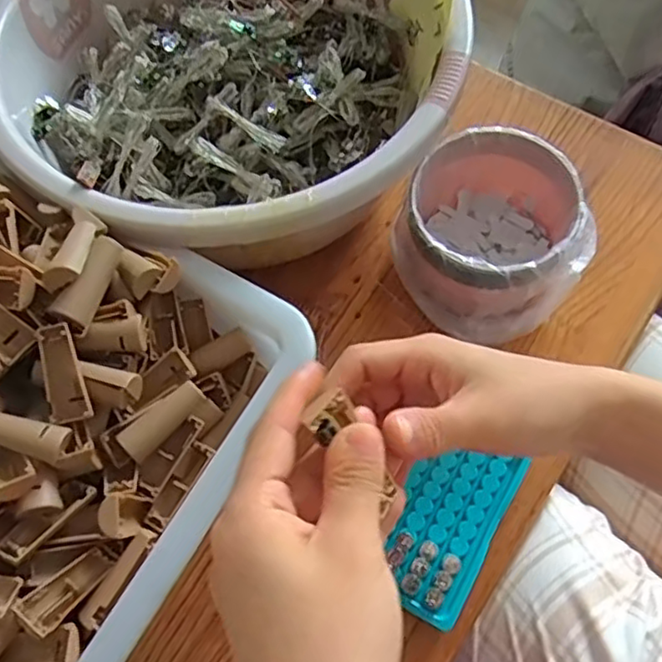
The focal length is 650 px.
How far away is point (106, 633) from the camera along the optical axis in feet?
1.033

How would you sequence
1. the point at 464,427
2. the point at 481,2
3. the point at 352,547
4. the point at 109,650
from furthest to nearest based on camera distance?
the point at 481,2, the point at 109,650, the point at 464,427, the point at 352,547

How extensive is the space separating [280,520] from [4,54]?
0.397 metres

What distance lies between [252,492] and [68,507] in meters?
0.159

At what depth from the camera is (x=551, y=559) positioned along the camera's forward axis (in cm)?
42.5

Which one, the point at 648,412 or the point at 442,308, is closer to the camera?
the point at 648,412

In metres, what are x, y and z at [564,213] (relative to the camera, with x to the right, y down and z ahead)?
(0.170, -0.086, 0.473)

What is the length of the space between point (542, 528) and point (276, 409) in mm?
279

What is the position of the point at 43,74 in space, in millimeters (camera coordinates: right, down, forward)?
(-216, -193, 489)

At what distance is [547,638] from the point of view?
403mm

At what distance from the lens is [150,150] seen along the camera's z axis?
1.466 feet

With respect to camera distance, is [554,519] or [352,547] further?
[554,519]

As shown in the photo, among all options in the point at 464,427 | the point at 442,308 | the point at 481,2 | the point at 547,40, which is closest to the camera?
the point at 464,427

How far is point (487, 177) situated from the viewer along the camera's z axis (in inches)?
19.64

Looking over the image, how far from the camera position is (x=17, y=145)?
0.403 m

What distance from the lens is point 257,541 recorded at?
0.203 m

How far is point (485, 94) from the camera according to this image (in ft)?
1.870

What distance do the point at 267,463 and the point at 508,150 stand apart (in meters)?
0.335

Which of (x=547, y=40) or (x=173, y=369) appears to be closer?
(x=173, y=369)

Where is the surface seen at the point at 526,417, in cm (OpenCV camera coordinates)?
(8.2, 3.6, 27.3)

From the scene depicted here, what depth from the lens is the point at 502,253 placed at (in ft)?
1.632

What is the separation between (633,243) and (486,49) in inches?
41.05

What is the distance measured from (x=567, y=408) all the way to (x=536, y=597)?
7.69 inches
